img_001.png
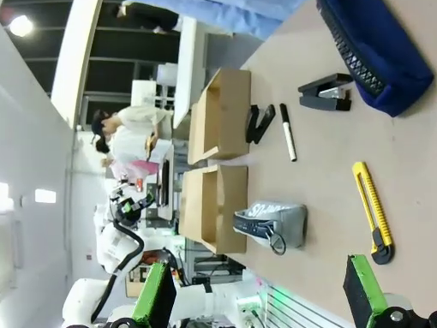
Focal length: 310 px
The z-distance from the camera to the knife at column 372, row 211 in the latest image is 15.3 inches.
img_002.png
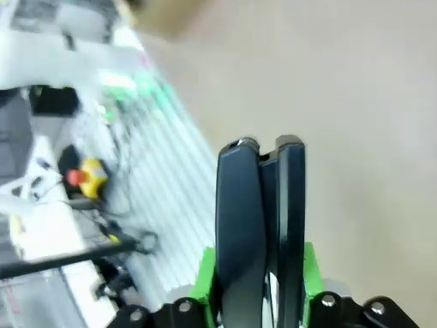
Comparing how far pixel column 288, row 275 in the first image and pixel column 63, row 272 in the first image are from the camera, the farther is pixel column 63, row 272 in the first image.
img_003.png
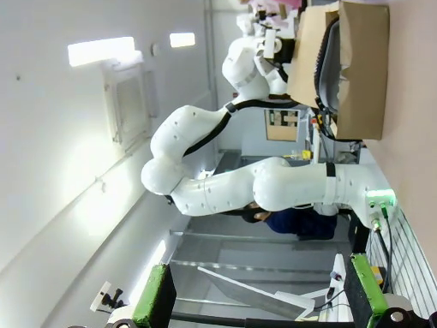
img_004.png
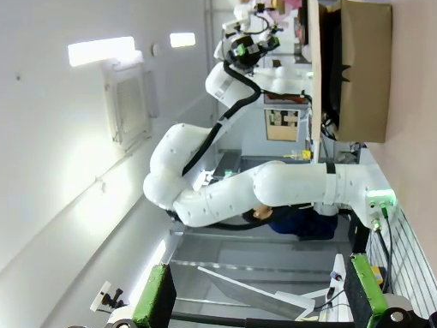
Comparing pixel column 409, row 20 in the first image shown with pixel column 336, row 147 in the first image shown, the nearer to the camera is pixel column 409, row 20 in the first image shown.
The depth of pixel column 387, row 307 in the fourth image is 3.4 inches.
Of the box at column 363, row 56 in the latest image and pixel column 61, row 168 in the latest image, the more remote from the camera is pixel column 61, row 168 in the latest image.
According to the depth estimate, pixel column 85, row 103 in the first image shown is 238.2 inches from the camera.
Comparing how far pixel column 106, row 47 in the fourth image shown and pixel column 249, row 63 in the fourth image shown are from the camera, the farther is pixel column 106, row 47 in the fourth image shown.
